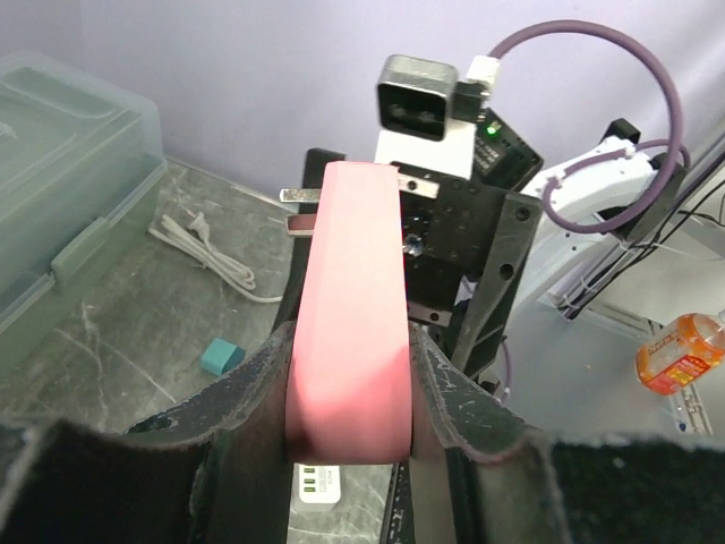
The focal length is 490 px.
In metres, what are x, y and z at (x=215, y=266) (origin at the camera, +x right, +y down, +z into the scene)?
(-0.227, -0.008, 0.767)

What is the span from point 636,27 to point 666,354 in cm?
55.5

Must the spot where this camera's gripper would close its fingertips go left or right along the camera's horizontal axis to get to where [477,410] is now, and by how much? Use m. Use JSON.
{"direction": "right", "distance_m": 0.021}

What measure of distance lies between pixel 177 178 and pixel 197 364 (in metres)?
0.385

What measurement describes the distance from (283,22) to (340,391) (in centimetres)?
76.7

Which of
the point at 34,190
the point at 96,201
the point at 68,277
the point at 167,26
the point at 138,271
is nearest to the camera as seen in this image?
the point at 34,190

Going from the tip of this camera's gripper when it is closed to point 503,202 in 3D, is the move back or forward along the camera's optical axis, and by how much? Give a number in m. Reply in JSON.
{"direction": "forward", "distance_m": 0.127}

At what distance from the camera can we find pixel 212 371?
642 mm

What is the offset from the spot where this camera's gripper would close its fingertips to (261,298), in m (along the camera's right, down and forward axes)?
(-0.153, 0.023, 0.608)

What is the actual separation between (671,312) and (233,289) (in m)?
0.986

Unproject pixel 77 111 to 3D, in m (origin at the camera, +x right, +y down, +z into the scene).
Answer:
(-0.343, -0.193, 0.597)

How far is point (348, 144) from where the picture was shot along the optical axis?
867mm

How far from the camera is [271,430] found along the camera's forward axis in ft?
0.315

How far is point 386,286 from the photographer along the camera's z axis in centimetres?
14.2

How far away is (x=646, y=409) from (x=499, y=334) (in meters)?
0.743

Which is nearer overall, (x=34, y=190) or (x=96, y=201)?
(x=34, y=190)

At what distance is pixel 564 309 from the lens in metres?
0.972

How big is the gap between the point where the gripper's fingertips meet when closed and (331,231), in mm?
34

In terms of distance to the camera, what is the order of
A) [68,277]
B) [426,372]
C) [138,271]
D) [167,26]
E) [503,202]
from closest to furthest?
1. [426,372]
2. [503,202]
3. [68,277]
4. [138,271]
5. [167,26]

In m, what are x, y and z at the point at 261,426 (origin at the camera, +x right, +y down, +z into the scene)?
(-0.018, 0.028, 0.087)

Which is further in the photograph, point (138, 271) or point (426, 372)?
point (138, 271)

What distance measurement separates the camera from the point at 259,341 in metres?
0.707

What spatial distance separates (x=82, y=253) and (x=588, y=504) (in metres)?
0.631

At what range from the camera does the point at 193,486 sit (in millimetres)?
56

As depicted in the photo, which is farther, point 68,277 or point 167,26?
point 167,26

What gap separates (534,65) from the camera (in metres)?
0.714

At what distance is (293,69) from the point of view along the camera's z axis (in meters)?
0.799
